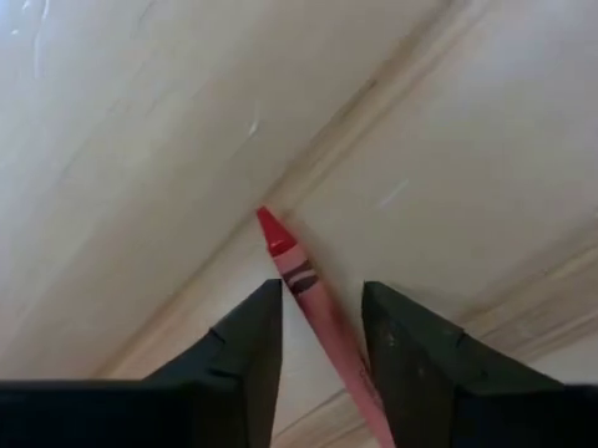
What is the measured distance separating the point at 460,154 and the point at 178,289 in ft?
0.28

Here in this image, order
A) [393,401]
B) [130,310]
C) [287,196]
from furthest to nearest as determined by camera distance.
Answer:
[130,310]
[287,196]
[393,401]

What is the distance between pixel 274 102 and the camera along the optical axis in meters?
0.10

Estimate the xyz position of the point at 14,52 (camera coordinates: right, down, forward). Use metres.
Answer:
(-0.080, -0.048, 0.111)

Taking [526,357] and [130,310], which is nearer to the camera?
[526,357]

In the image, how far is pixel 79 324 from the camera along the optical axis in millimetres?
135

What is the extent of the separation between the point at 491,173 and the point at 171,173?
8.1 cm

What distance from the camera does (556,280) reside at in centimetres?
9.7

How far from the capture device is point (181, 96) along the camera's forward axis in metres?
0.10

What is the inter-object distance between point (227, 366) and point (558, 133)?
8.3 centimetres

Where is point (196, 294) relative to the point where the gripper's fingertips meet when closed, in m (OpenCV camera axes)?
(-0.038, 0.001, 0.011)

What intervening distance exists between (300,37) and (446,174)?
0.153 feet

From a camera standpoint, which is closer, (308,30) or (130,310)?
(308,30)

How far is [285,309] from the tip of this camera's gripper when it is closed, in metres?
0.01

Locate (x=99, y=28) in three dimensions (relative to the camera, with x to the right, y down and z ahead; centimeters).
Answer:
(-5.2, -5.1, 10.3)

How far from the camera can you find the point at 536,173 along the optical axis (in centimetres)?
9.1

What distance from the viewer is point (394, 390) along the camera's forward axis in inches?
3.30

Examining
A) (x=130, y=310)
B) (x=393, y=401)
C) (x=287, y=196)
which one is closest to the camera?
(x=393, y=401)

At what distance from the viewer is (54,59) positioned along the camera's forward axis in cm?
10.9

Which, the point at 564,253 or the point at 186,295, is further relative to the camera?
the point at 186,295

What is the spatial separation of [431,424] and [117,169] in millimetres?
101

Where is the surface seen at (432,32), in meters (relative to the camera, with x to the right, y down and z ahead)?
(0.029, -0.041, 0.087)

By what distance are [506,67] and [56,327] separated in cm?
15.5

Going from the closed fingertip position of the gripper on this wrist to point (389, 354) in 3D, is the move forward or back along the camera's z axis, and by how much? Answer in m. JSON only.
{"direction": "back", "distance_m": 0.023}

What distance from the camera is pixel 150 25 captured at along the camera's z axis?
0.10 metres

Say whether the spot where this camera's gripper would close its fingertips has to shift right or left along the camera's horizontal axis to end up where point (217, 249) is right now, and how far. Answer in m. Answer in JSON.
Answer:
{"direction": "left", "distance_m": 0.031}

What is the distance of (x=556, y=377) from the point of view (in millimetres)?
104
